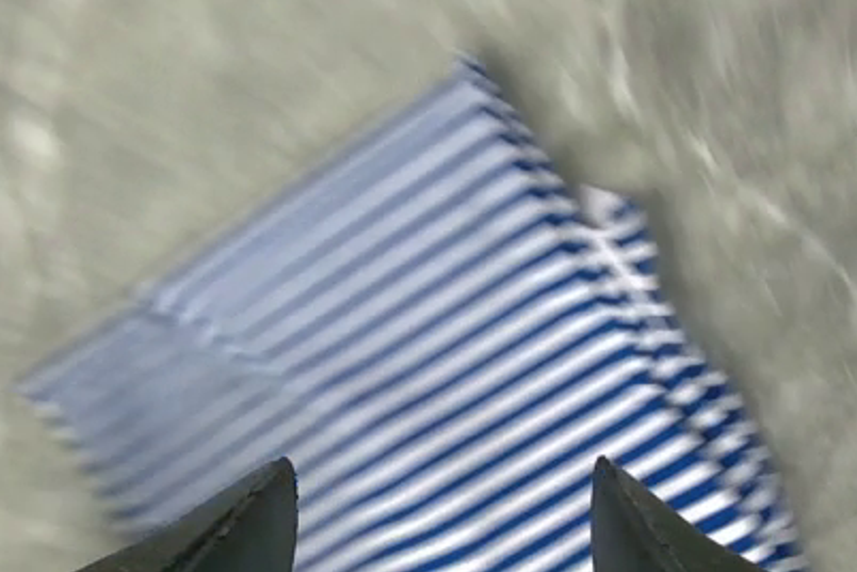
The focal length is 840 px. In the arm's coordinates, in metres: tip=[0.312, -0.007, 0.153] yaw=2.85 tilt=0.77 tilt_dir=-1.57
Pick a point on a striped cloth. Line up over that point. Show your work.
Striped cloth: at (435, 325)
Where the gripper would land: (562, 381)
Error right in the image ≈ -0.042 m
Error up in the image ≈ 0.017 m
Image right, in the arm's axes = (cos(yaw), sin(yaw)) = (cos(2.85), sin(2.85)) = (-0.958, 0.287)
Image up, in the arm's axes = (-sin(yaw), cos(yaw)) = (-0.287, -0.958)
Move = error right × image right + error up × image up = -0.042 × (-0.958, 0.287) + 0.017 × (-0.287, -0.958) = (0.035, -0.028) m
New position = tip + move = (0.312, -0.007) + (0.035, -0.028) = (0.347, -0.035) m
Distance to move = √(0.035² + (-0.028)²) = 0.045 m
Already lined up (within 0.02 m)? 0.045 ≥ 0.02, so no
